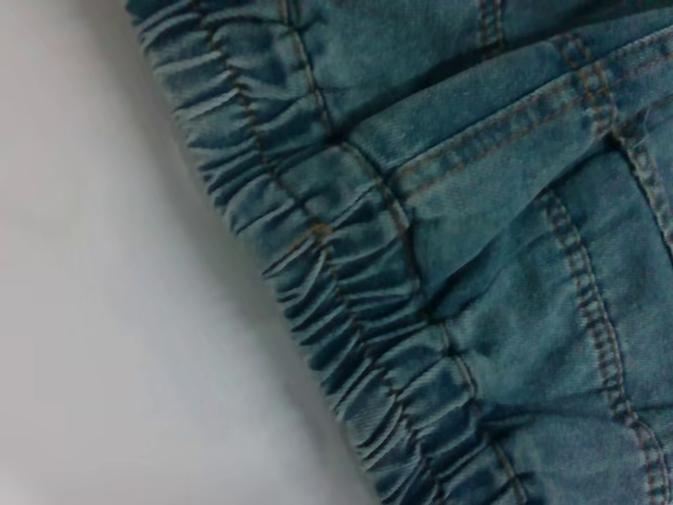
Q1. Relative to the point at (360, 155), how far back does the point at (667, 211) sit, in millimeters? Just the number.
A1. 68

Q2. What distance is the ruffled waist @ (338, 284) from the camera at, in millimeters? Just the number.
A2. 190

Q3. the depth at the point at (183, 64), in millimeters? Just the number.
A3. 177

